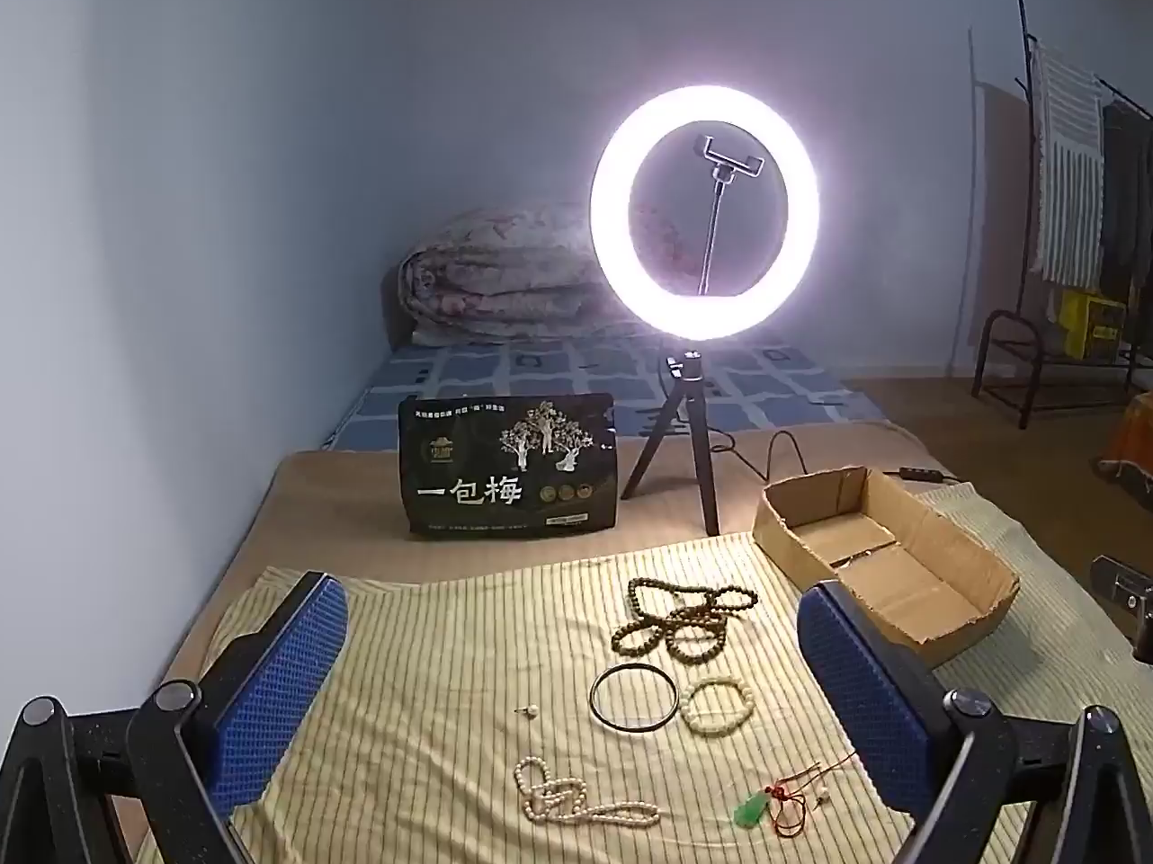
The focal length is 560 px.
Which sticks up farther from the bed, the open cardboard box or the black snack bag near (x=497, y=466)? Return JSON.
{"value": "black snack bag"}
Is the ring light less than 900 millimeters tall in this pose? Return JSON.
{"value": true}
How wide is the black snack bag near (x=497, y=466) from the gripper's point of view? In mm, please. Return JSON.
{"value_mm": 152}
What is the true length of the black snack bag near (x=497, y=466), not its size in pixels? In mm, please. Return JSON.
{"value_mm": 234}
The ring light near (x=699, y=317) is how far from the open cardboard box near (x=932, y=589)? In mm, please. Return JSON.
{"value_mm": 377}
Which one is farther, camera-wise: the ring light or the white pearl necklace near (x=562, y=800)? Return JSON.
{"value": "ring light"}
